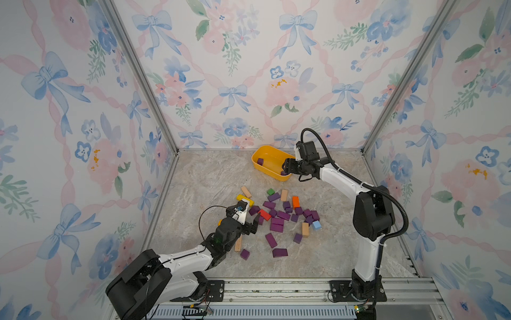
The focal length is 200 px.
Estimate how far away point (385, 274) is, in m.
0.80
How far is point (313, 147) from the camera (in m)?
0.76
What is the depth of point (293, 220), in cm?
94.2
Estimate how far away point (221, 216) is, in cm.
95.2
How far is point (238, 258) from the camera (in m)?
0.83
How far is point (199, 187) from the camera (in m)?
1.06
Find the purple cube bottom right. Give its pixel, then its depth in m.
(297, 239), 0.864 m
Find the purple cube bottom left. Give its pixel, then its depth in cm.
(244, 254), 82.5 cm
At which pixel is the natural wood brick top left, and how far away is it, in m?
(247, 193), 1.025 m
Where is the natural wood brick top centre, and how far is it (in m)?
(284, 195), 1.024 m
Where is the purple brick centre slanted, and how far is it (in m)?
(281, 215), 0.956 m
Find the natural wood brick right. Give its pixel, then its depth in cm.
(305, 226), 90.4 cm
